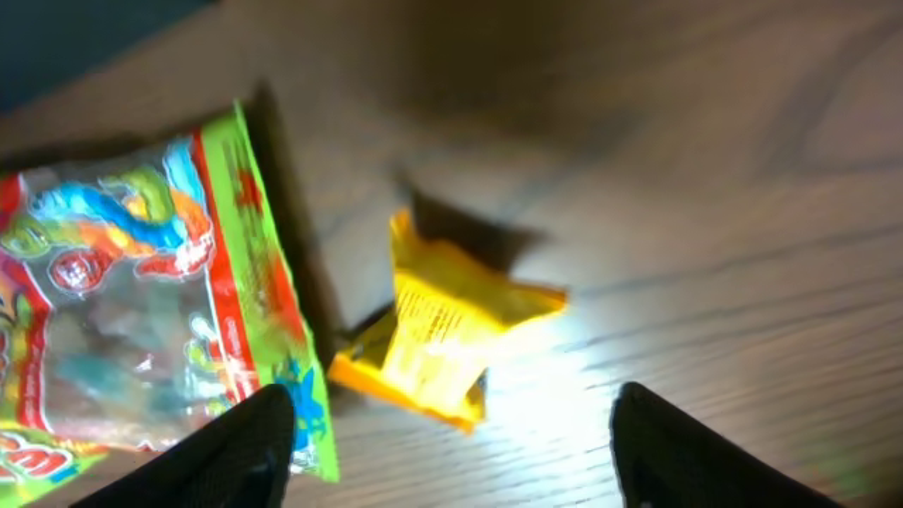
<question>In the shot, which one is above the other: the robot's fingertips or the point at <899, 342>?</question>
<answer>the point at <899, 342></answer>
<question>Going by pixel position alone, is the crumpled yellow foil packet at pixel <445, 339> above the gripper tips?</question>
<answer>yes</answer>
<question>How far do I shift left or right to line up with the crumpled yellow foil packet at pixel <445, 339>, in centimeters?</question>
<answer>left 0.1</answer>
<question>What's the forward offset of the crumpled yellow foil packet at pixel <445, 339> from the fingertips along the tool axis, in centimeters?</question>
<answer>5.1</answer>
